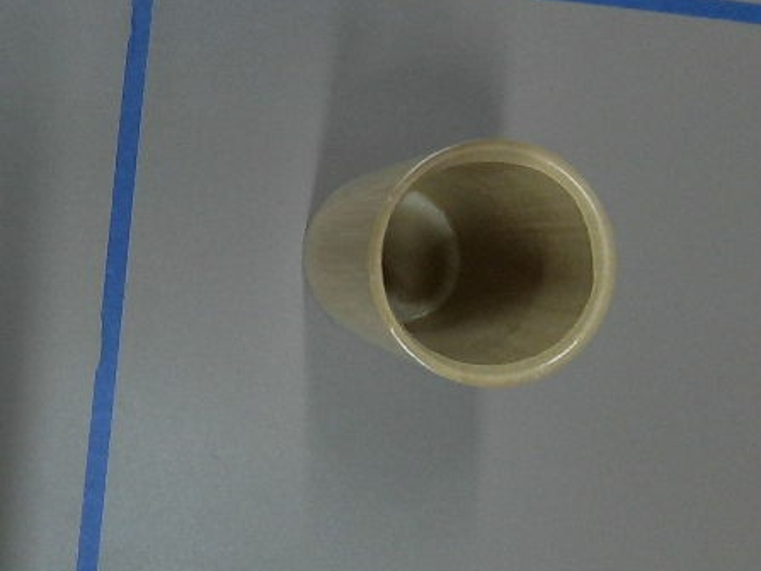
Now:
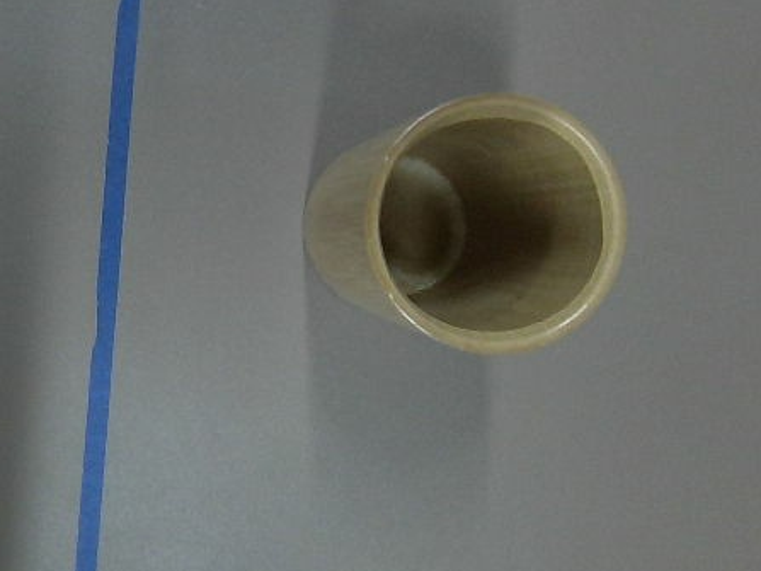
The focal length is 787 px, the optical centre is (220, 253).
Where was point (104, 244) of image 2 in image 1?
[109, 269]
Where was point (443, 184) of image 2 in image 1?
[439, 217]
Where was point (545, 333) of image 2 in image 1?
[539, 368]
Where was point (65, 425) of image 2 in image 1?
[67, 445]
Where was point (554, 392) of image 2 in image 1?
[543, 420]
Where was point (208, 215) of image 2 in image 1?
[211, 242]
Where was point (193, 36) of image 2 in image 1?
[199, 69]
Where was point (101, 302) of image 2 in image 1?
[105, 325]
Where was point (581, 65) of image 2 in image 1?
[573, 104]
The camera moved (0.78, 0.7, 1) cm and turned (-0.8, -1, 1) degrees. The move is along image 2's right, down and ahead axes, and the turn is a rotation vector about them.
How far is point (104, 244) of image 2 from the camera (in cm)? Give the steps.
Match in image 1: (109, 269)
Lens distortion: small
With the camera's turn undone = (109, 269) rotated by (0.8, 1, -1) degrees = (123, 260)
Parallax in x = 123 - 104 = 19 px
Pixels from centre = 123 - 220 = -97 px
Depth = (focal length * move right - pixels from centre * move ahead) / parallax = (787 * 0.78 - (-97) * 1) / 19 = (613.86 - (-97)) / 19 = 710.86 / 19 = 37.4 cm
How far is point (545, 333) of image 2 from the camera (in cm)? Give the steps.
Match in image 1: (539, 368)
Lens distortion: small
With the camera's turn undone = (539, 368) rotated by (0.8, 1, -1) degrees = (556, 352)
Parallax in y = 352 - 333 = 19 px
Pixels from centre = 352 - 253 = 99 px
Depth = (focal length * move down - pixels from centre * move ahead) / parallax = (787 * 0.7 - 99 * 1) / 19 = (550.9 - 99) / 19 = 451.9 / 19 = 23.8 cm
